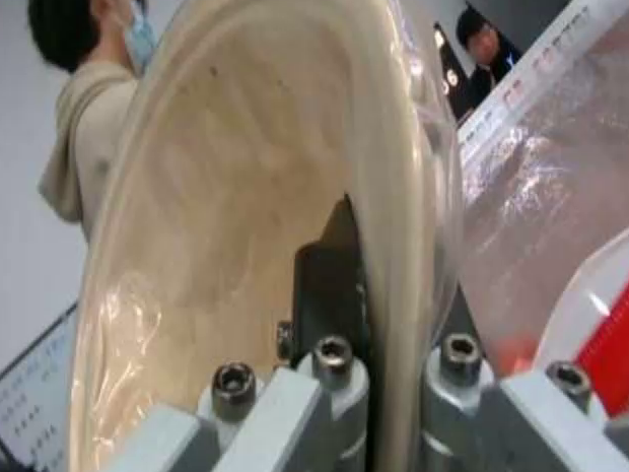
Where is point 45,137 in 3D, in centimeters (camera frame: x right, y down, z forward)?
(-149.5, -41.1, 274.1)

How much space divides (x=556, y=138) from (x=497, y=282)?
11.7 centimetres

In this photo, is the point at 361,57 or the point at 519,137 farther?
the point at 519,137

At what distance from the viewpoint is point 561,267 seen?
472 mm

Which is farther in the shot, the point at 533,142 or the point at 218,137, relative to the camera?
the point at 533,142

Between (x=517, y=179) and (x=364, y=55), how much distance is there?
16.02 inches

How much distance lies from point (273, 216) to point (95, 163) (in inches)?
30.35

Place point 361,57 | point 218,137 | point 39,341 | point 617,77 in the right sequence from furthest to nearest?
point 39,341 > point 617,77 > point 218,137 > point 361,57

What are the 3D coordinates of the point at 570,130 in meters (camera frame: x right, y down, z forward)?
(0.237, -0.073, 0.451)

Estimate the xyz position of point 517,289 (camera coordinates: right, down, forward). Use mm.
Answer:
(202, 40, 484)

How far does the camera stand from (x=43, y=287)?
98.71 inches

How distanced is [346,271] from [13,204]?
291.4cm

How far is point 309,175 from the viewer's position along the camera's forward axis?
0.173 m

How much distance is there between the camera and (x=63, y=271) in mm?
2580

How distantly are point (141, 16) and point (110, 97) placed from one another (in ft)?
0.780

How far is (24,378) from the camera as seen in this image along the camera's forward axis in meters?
2.245

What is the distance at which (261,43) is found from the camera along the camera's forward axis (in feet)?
0.516

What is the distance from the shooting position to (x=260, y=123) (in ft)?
0.572

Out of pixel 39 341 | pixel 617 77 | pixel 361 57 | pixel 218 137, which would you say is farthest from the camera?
pixel 39 341

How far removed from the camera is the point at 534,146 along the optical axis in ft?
1.552

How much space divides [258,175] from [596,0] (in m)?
0.353

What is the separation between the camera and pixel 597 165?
44.4 centimetres
